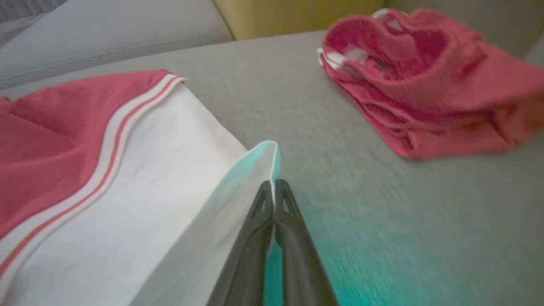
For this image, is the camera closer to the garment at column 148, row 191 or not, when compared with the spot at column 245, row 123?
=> yes
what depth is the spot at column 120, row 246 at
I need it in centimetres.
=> roughly 9.9 centimetres
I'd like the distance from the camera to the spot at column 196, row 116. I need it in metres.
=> roughly 0.134 metres
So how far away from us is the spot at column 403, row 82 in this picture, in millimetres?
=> roughly 119 millimetres
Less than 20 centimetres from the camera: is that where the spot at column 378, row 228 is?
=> yes
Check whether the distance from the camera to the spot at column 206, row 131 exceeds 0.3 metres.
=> no
